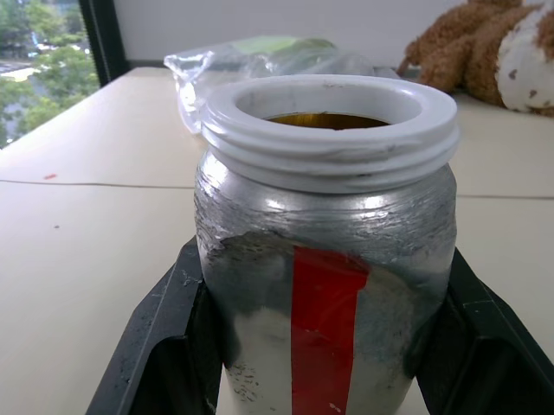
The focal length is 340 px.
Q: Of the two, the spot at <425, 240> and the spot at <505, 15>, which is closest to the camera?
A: The spot at <425, 240>
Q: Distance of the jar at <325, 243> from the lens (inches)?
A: About 2.1in
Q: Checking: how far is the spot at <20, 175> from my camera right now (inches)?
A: About 10.0in
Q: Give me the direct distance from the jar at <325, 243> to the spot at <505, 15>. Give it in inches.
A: About 18.2in
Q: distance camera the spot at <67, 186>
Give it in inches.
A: About 9.6in
